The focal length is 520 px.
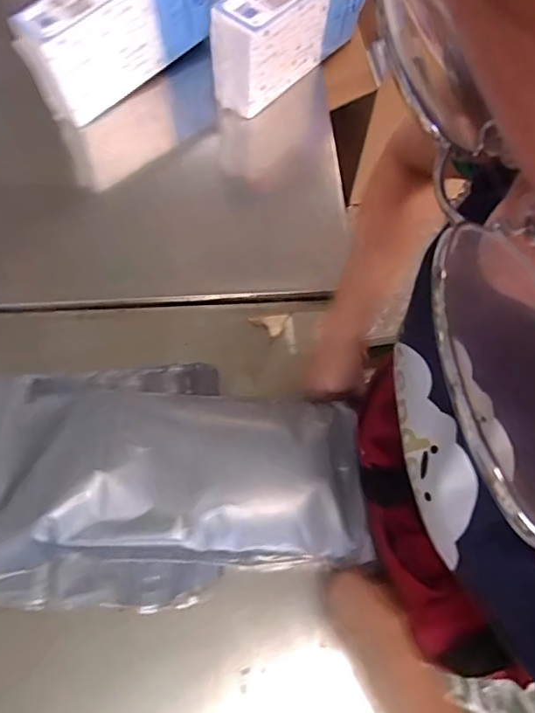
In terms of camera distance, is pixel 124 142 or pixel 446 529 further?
pixel 124 142

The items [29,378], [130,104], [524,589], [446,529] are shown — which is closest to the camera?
[524,589]

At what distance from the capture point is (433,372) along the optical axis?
0.299m

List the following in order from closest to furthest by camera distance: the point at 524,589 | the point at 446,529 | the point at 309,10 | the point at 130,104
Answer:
the point at 524,589
the point at 446,529
the point at 309,10
the point at 130,104

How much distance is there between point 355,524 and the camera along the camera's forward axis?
52.9 centimetres

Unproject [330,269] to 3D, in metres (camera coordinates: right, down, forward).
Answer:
(0.100, -0.139, 0.809)

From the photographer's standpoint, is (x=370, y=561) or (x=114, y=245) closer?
(x=370, y=561)

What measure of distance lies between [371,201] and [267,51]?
41.4cm

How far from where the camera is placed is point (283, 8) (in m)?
0.744

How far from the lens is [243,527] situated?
20.75 inches

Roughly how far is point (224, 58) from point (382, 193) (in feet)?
1.492

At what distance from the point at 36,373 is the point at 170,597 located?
320 mm

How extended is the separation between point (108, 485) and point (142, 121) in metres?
0.699

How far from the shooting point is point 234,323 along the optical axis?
0.732m

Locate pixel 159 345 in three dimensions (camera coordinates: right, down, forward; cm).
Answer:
(-15.1, -1.7, 72.2)

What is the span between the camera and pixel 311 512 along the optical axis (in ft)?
1.746

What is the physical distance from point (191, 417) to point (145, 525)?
118 millimetres

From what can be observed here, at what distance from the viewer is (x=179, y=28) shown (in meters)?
0.856

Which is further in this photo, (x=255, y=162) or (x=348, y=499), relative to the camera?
(x=255, y=162)

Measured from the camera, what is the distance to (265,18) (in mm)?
739

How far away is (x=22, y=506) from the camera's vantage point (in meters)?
0.516

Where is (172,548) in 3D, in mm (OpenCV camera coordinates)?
(-94, 190, 528)

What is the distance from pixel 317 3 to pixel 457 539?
0.838 m
